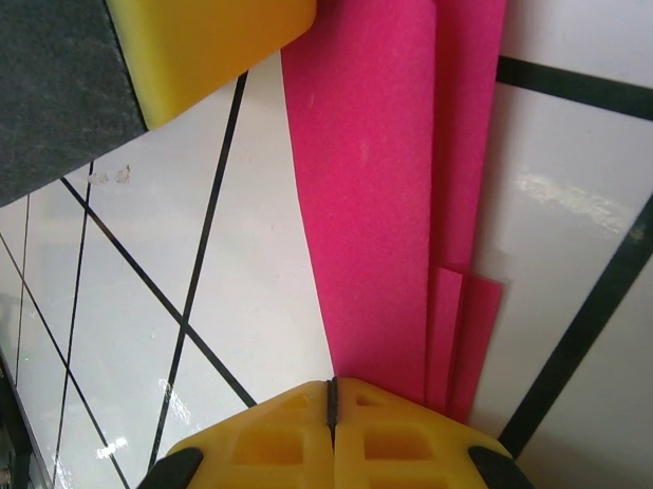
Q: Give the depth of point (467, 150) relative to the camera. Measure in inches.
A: Estimated at 3 inches.
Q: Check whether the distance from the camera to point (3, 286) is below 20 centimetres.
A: No.
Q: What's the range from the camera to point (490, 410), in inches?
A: About 3 inches.
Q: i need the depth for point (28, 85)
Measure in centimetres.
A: Somewhere near 6 centimetres.
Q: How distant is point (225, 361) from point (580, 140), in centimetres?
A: Close to 11 centimetres.
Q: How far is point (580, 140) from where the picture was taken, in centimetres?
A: Somewhere near 6 centimetres.
